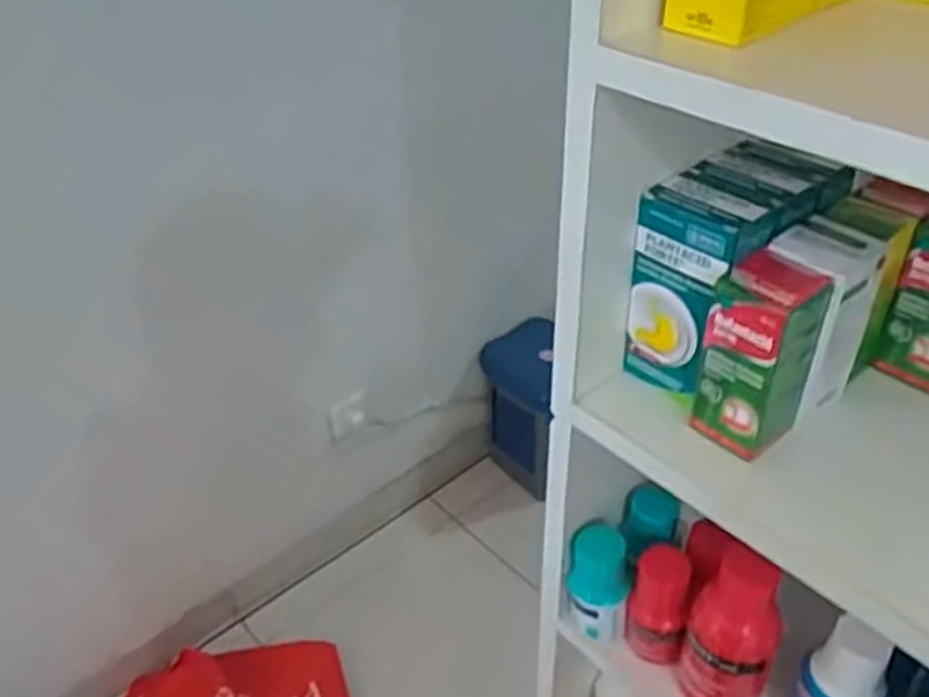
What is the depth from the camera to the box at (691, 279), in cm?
49.5
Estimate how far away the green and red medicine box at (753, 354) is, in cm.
46.4
